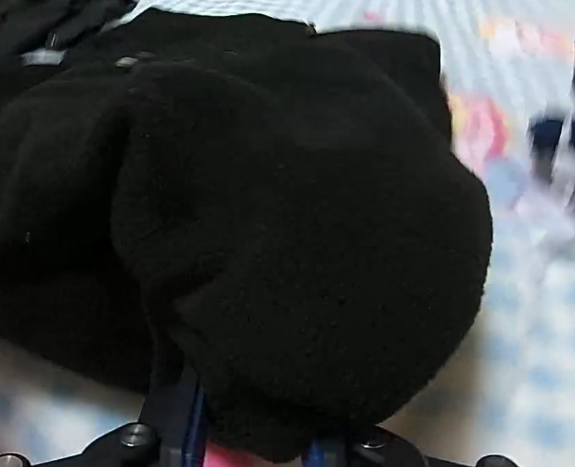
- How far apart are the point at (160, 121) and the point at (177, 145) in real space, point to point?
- ~0.8 cm
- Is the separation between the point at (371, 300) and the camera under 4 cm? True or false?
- false
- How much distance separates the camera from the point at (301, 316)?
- ~9.1 cm
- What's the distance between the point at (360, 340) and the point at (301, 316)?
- ~1.4 cm
